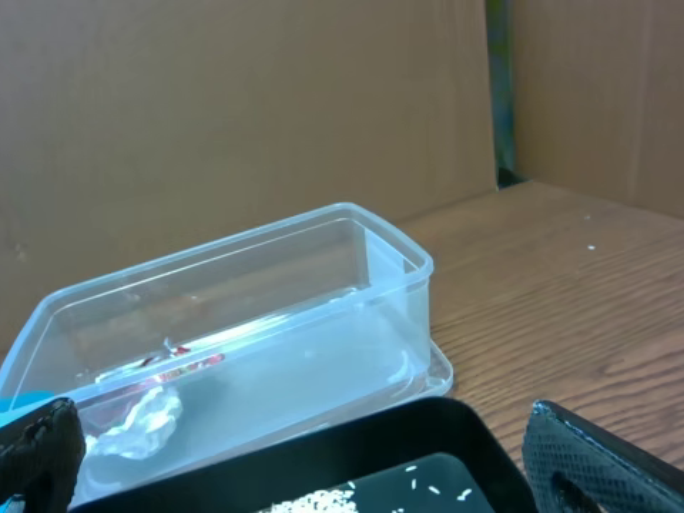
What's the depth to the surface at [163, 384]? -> About 284 mm.
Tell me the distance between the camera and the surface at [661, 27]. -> About 494 mm.
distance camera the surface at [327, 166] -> About 628 mm.
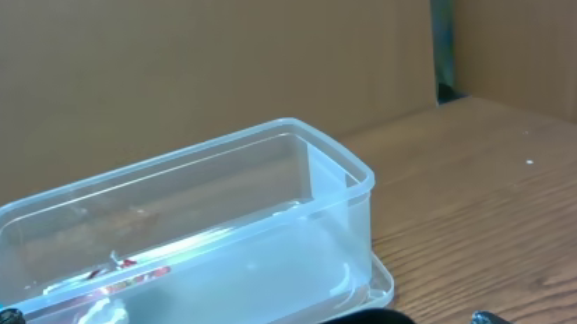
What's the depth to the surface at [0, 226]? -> About 393 mm.
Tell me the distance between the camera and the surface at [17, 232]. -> About 411 mm.
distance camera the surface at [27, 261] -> About 422 mm.
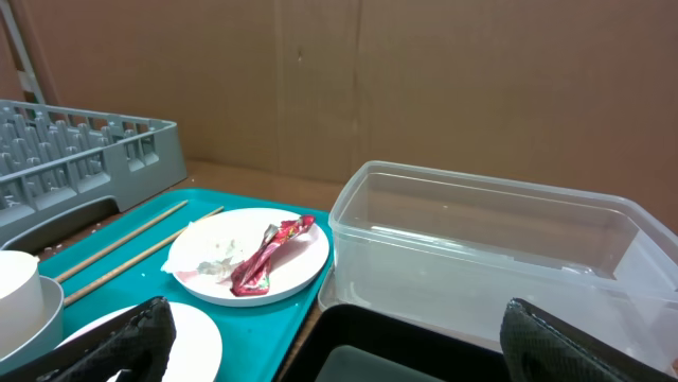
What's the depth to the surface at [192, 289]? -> About 347 mm.
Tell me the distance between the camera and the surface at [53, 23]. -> About 729 mm.
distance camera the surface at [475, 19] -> About 494 mm.
